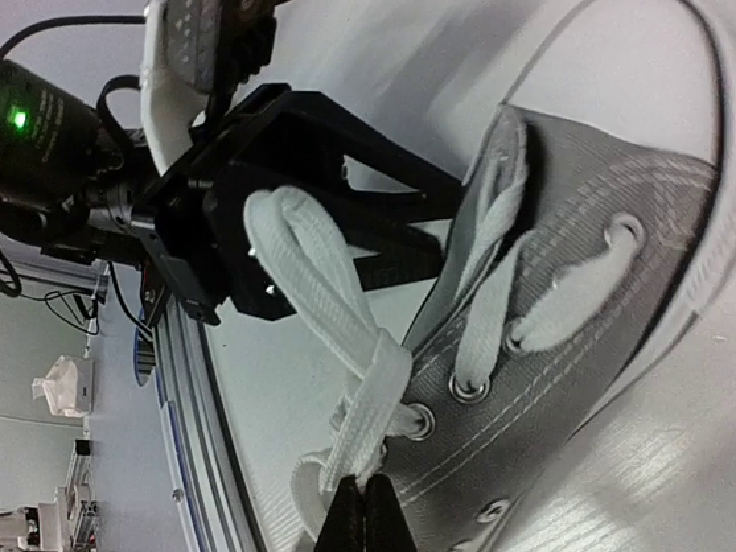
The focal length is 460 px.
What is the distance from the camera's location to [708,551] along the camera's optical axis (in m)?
0.088

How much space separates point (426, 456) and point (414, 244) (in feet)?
0.223

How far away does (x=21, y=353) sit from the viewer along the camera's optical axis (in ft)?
4.443

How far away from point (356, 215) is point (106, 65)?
521 mm

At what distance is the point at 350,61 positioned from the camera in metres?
0.269

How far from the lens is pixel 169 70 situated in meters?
0.137

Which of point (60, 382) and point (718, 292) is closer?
point (718, 292)

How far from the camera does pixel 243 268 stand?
161mm

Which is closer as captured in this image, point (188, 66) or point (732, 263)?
point (732, 263)

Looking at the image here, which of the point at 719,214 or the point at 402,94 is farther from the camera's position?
the point at 402,94

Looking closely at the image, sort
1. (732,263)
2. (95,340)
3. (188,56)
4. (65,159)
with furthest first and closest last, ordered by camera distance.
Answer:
(95,340) → (65,159) → (188,56) → (732,263)

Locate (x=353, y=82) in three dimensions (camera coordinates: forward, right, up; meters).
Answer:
(0.263, -0.009, 0.119)

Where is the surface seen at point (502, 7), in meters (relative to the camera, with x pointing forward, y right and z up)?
(0.183, 0.064, 0.127)

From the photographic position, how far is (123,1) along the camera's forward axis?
420 millimetres

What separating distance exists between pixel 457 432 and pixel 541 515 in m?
0.051

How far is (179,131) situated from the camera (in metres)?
0.161

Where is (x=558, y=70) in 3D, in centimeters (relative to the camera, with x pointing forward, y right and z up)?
(15.7, 7.6, 8.1)

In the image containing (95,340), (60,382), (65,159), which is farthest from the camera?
(95,340)

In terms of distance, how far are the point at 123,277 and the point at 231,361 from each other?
0.388 m

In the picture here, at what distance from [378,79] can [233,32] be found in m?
0.132

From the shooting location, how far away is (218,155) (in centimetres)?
15.1

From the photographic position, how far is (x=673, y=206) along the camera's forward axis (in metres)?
0.104

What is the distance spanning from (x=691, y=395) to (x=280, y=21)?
42.4 centimetres
